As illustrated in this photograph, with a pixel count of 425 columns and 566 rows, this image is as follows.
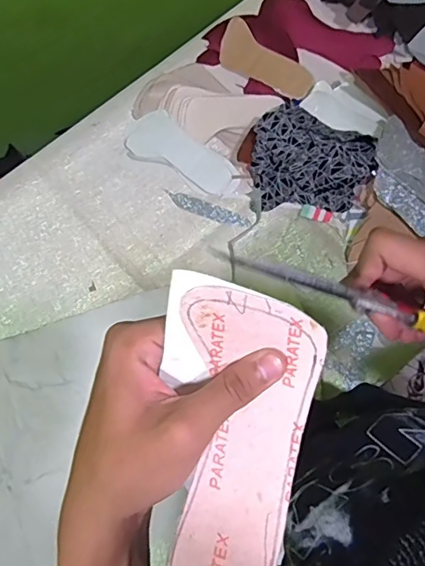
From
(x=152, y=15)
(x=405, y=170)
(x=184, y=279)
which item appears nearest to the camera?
(x=184, y=279)

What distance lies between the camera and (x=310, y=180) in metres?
0.727

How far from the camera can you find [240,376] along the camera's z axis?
0.786 ft

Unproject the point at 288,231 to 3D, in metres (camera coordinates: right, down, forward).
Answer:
(0.115, -0.078, 0.742)

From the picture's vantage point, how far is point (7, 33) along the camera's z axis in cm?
111.6

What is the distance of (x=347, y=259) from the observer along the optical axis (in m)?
0.727

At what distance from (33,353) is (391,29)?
0.748 meters

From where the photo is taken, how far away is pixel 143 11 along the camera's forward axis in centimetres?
119.9

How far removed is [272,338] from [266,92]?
621 millimetres

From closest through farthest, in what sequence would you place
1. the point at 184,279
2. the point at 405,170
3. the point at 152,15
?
the point at 184,279 < the point at 405,170 < the point at 152,15

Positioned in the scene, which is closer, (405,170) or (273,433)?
(273,433)

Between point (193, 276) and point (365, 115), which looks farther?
point (365, 115)

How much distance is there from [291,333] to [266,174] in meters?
0.528

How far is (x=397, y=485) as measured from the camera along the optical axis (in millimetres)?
317

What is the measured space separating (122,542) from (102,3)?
1213 millimetres

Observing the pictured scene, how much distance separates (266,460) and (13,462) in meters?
0.536

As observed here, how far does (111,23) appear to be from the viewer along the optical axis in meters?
1.215

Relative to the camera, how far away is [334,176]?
0.716 m

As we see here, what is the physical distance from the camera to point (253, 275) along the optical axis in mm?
725

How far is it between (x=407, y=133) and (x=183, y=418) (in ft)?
2.105

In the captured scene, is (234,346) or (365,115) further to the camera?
(365,115)

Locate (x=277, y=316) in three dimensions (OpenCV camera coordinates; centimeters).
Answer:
(3.2, 1.7, 24.2)

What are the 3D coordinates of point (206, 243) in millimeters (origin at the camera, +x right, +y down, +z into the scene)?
(-10, -59, 732)
